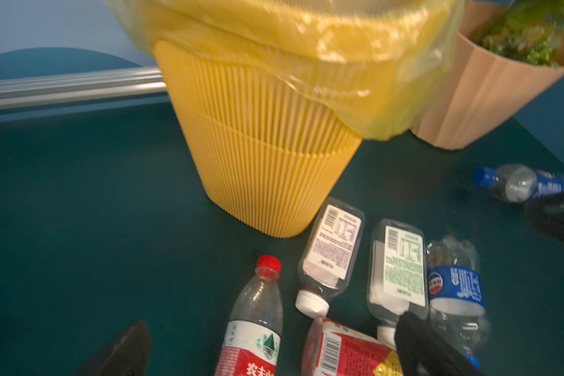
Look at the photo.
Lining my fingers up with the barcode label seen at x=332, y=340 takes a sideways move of 7.0 cm right.
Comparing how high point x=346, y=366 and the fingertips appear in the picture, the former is lower.
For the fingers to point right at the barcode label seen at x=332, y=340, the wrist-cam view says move down.
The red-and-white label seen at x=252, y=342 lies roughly 18.6 cm from the fingertips.
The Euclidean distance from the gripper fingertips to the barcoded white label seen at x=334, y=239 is 27.1 cm.
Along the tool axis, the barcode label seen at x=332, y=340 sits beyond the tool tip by 10.2 cm.
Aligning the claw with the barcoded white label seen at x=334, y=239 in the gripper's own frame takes 9.8 cm right and 13.0 cm down.
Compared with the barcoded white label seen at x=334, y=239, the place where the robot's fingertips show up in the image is lower.
